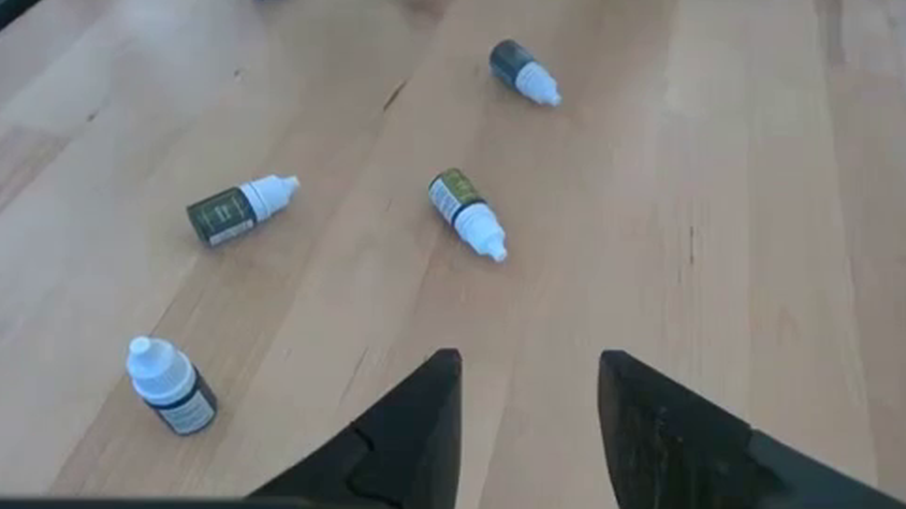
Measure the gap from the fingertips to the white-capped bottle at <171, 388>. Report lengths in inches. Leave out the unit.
5.2

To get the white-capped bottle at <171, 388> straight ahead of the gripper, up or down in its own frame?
down

